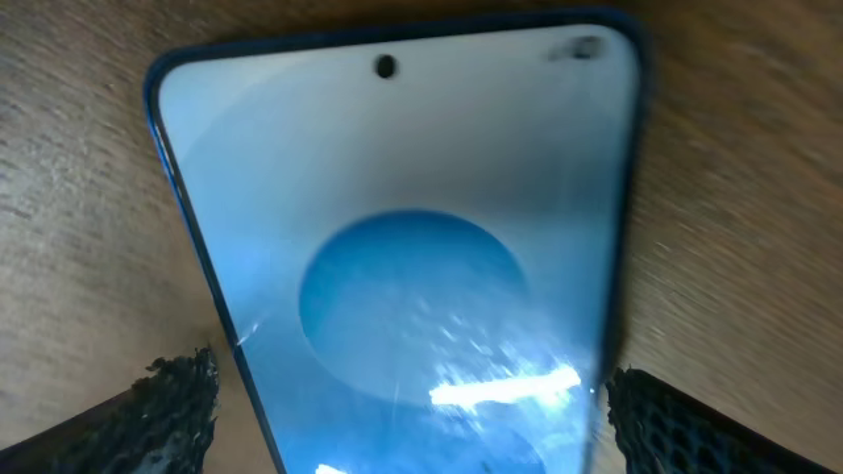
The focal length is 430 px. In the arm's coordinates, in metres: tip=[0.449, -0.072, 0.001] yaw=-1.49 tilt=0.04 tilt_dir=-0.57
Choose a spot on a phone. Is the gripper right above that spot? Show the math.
Phone: at (397, 158)
Spot straight below the gripper: (417, 362)
Gap right in the image ≈ -0.005 m
Gap up in the image ≈ 0.050 m
Image right, in the arm's axes = (cos(yaw), sin(yaw)) = (cos(-1.49), sin(-1.49)) = (0.081, -0.997)
Image up, in the arm's axes = (-sin(yaw), cos(yaw)) = (0.997, 0.081)
Move = gap right × image right + gap up × image up = -0.005 × (0.081, -0.997) + 0.050 × (0.997, 0.081) = (0.049, 0.009) m
New position = tip + move = (0.449, -0.072) + (0.049, 0.009) = (0.498, -0.063) m
Length of the move = √(0.049² + 0.009²) = 0.050 m
Lined up (within 0.02 m)? 0.050 ≥ 0.02, so no
